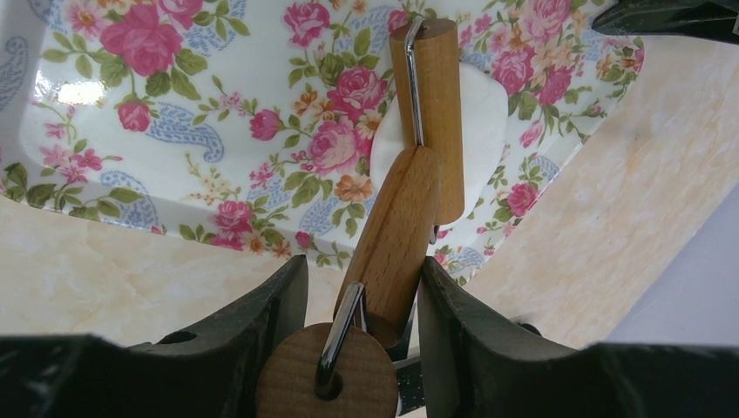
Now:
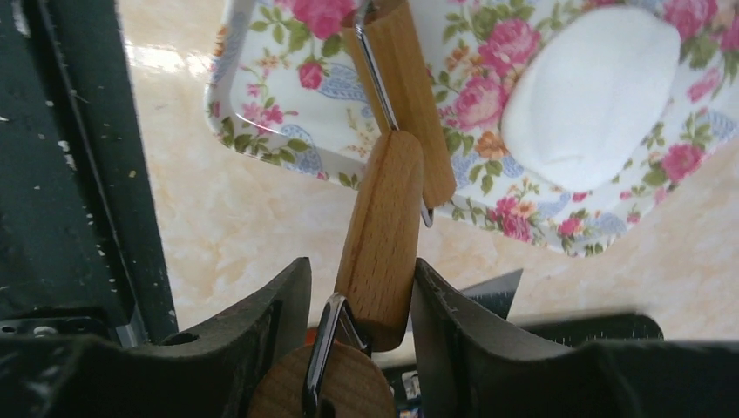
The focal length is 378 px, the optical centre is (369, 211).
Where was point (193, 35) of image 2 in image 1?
out of view
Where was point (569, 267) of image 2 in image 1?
hidden
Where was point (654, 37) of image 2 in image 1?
[487, 92]
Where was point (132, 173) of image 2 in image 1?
out of view
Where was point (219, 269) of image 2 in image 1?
hidden
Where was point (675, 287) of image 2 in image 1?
[549, 296]
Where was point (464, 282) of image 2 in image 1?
hidden
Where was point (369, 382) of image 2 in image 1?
on the gripper
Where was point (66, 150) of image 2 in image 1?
out of view
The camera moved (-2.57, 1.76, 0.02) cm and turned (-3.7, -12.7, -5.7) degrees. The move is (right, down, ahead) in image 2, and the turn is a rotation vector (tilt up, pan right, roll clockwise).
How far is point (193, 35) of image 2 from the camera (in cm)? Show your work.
In image 1: out of view, so can't triangulate
Estimated depth ≈ 16.8 cm
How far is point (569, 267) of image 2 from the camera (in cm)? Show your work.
In image 1: hidden, so can't triangulate
Estimated depth ≈ 32.6 cm
